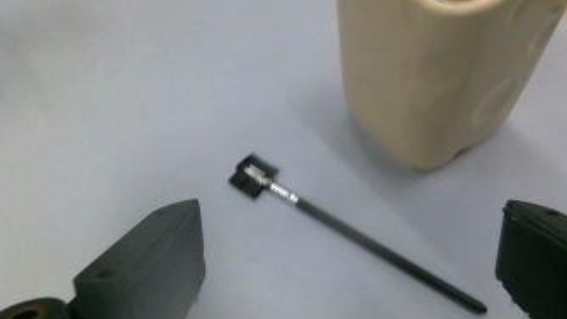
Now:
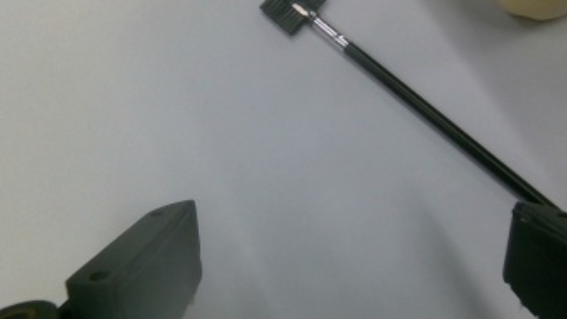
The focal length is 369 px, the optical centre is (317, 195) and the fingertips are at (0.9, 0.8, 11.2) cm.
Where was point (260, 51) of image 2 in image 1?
[231, 212]
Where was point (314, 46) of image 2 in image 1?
[273, 205]
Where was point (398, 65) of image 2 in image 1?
[337, 210]
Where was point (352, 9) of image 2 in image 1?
[298, 175]
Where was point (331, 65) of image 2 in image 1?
[287, 217]
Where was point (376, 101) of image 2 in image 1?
[325, 239]
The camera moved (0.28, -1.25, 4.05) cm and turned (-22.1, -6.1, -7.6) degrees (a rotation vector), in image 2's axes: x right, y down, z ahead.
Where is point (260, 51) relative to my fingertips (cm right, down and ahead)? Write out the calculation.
In image 1: (231, 212)
Lens distortion: small
Corrected for the turn = (231, 212) rotated by (22.1, 6.1, 7.6) degrees = (276, 56)
Shift in x = 276 - 260 = 16 px
Pixels from centre = 276 - 317 = -41 px
Depth = (focal length * move right - pixels from centre * move ahead) / shift = (369 * 0.28 - (-41) * 4.05) / 16 = (103.32 - (-166.05)) / 16 = 269.37 / 16 = 16.8 cm
Right of the camera = (x - centre x) * depth / focal length = (260 - 317) * 16.8 / 369 = -2.6 cm
Down from the camera = (y - centre y) * depth / focal length = (51 - 195) * 16.8 / 369 = -6.6 cm
Offset = (right, down, depth) - fingertips = (-2.6, -6.6, 16.8) - (0.9, 0.8, 11.2) = (-3.5, -7.4, 5.6) cm
If I closed now, would that point be between the fingertips? no
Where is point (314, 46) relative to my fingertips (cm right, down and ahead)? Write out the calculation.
In image 1: (273, 205)
Lens distortion: small
Corrected for the turn = (273, 205) rotated by (22.1, 6.1, 7.6) degrees = (320, 54)
Shift in y = 54 - 46 = 8 px, too small to triangulate
Depth: about 17.1 cm
Right of the camera = (x - centre x) * depth / focal length = (314 - 317) * 17.1 / 369 = -0.1 cm
Down from the camera = (y - centre y) * depth / focal length = (46 - 195) * 17.1 / 369 = -6.9 cm
Offset = (right, down, depth) - fingertips = (-0.1, -6.9, 17.1) - (0.9, 0.8, 11.2) = (-1.0, -7.7, 5.9) cm
If I closed now, would that point be between the fingertips? no
